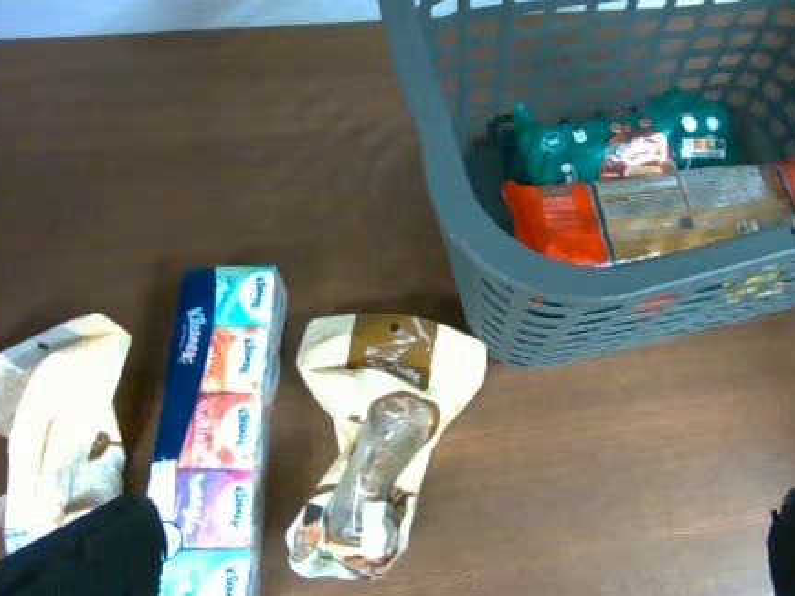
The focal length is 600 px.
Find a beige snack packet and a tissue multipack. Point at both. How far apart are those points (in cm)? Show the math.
Beige snack packet: at (393, 368), depth ≈ 46.6 cm
Tissue multipack: at (231, 317), depth ≈ 45.8 cm
Difference in the image plane ≈ 13.1 cm
Depth difference = 46.6 - 45.8 = 0.8 cm
Total distance = √(difference in the image plane² + depth difference²) = √(13.1² + 0.8²) = 13.1 cm
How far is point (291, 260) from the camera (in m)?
0.545
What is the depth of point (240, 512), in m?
0.408
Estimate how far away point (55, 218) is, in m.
0.539
